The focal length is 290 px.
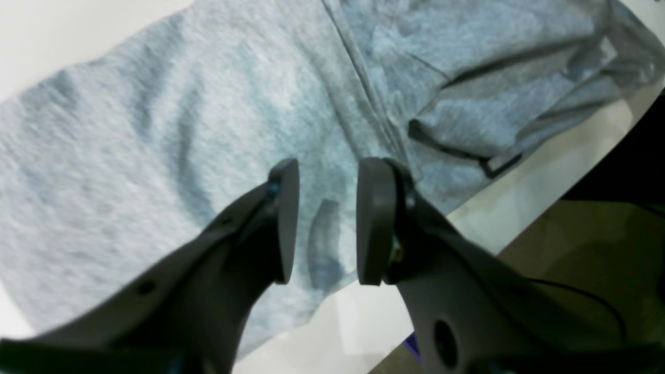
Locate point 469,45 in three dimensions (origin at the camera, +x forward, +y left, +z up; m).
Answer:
(0.162, -0.077, 0.079)

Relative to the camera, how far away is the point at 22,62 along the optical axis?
0.477 feet

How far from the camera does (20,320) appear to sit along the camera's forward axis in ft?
0.481

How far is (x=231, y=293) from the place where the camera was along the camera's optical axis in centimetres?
7.6

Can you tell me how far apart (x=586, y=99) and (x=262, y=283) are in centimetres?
24.6

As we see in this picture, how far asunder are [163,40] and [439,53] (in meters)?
0.144

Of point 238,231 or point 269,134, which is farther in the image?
point 269,134

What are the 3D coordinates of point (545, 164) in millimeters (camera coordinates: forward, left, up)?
(224, -168, 18)

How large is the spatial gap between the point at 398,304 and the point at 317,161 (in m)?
0.115

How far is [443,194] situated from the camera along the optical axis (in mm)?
184

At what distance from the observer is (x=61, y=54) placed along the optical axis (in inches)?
5.88

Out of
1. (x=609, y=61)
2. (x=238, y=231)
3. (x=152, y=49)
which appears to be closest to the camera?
(x=238, y=231)

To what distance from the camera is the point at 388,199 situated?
0.276 ft

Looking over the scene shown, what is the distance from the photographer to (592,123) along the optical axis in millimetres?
233

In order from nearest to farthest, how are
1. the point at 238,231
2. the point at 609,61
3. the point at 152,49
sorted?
the point at 238,231 < the point at 152,49 < the point at 609,61

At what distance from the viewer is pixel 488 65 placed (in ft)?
0.556

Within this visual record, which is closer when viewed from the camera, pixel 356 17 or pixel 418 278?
pixel 418 278

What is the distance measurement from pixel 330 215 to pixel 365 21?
10.9cm

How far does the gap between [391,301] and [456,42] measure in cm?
16.5

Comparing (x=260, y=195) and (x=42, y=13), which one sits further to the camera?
(x=42, y=13)

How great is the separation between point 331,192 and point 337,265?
4.4cm

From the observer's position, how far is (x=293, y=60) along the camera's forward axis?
0.499ft

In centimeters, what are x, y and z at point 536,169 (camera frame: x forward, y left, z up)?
(22.2, -15.9, 1.4)
